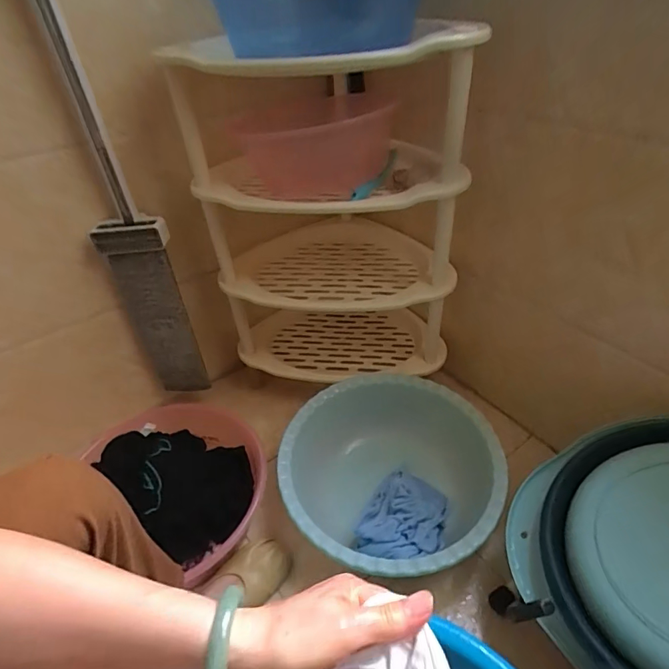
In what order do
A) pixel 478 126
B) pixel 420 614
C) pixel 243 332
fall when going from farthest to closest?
pixel 243 332 → pixel 478 126 → pixel 420 614

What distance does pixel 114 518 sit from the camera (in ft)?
1.262

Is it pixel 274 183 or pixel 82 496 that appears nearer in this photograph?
pixel 82 496

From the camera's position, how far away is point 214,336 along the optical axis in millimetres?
1019

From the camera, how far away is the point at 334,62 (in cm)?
54.7

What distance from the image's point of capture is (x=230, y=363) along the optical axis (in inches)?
41.79

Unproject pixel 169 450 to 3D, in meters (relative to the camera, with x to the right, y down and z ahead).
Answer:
(-0.273, 0.193, 0.723)

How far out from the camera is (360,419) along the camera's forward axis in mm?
883

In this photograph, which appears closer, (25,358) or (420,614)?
(420,614)

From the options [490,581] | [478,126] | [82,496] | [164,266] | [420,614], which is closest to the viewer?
[420,614]

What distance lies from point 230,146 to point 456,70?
459 millimetres

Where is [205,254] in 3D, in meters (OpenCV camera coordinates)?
(-0.281, -0.174, 0.952)

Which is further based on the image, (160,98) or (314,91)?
(314,91)

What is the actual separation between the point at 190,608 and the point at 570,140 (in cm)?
70.1

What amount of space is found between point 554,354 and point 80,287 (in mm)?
901

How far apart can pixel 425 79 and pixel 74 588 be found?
0.909 meters

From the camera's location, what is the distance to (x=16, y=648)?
0.255 metres

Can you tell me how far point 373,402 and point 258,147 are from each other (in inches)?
20.23

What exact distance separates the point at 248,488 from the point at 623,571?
0.540m

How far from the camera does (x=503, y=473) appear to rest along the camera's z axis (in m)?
0.704

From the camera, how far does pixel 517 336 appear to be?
895 mm

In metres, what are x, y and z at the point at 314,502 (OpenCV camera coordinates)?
(-0.038, 0.327, 0.847)

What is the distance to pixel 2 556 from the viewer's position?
26.8 centimetres
